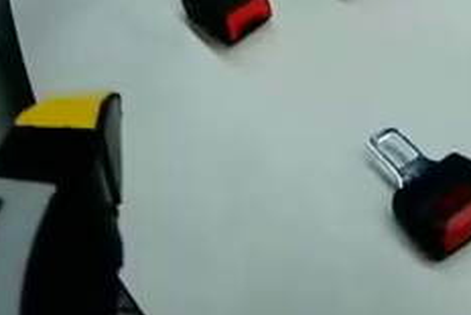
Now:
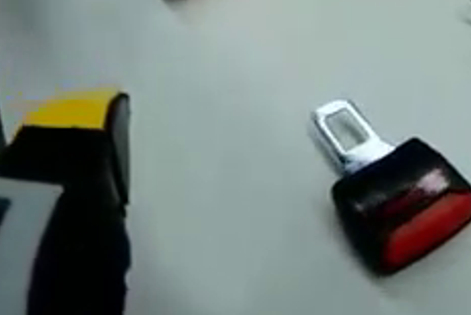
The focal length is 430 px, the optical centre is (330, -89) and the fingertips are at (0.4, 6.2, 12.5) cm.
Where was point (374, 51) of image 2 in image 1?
[407, 90]
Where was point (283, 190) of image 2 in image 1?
[340, 203]
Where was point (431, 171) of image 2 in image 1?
[470, 175]
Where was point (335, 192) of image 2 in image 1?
[395, 199]
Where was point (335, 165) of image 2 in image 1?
[389, 180]
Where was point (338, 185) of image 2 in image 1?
[397, 194]
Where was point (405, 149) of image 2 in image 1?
[447, 161]
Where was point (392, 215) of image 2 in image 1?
[445, 210]
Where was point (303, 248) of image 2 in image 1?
[368, 246]
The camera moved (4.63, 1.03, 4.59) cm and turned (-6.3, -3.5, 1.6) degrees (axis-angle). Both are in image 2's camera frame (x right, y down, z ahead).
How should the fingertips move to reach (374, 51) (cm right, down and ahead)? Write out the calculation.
Match in image 1: (407, 90)
Lens distortion: too large to triangulate
Depth by eye: about 23.2 cm
Right of the camera: about 2.5 cm
Down from the camera: about 7.9 cm
Offset = (right, down, depth) - fingertips = (2.5, 7.9, 23.2) - (0.4, 6.2, 12.5) = (2.1, 1.7, 10.7) cm
Would the fingertips close on that exact spot? no
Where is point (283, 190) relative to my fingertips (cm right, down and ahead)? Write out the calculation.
Match in image 1: (340, 203)
Lens distortion: too large to triangulate
Depth by eye: about 16.5 cm
Right of the camera: about -2.1 cm
Down from the camera: about 12.7 cm
Offset = (right, down, depth) - fingertips = (-2.1, 12.7, 16.5) - (0.4, 6.2, 12.5) = (-2.5, 6.5, 4.0) cm
Would the fingertips close on that exact spot? no
